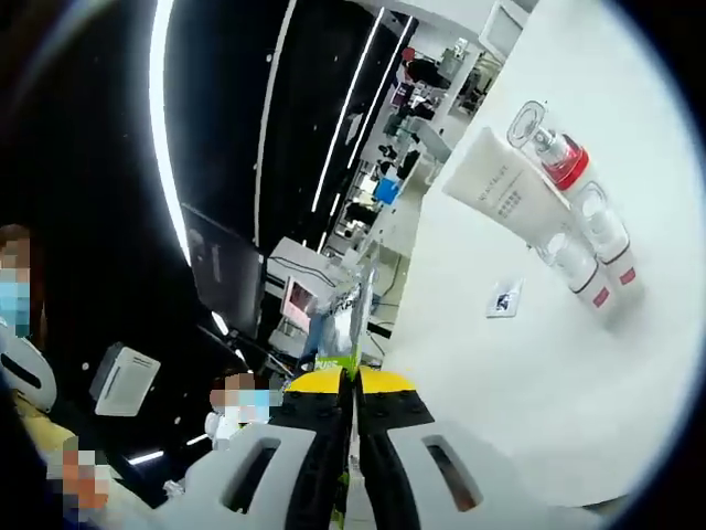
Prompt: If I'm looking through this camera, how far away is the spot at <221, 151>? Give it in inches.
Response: Approx. 87.8 inches.

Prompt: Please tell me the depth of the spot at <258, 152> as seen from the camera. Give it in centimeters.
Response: Approx. 277.8 centimeters.

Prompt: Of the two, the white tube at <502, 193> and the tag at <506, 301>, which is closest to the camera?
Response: The white tube.

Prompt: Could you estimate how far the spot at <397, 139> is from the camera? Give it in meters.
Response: Approx. 5.102 meters.

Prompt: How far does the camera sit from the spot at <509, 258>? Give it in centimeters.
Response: Approx. 30.8 centimeters.

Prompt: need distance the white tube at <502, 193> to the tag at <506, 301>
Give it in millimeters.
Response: Approx. 207 millimeters.

